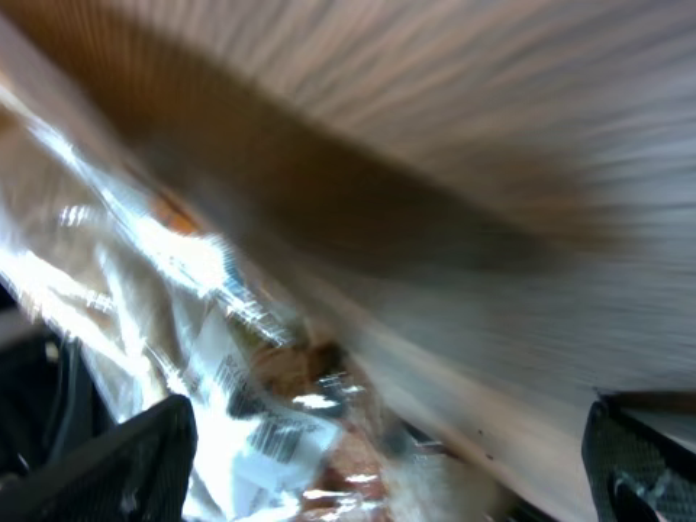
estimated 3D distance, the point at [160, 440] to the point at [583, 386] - 80 mm
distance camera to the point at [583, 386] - 84 mm
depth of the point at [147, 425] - 89 mm
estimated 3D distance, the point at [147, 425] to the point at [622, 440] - 86 mm
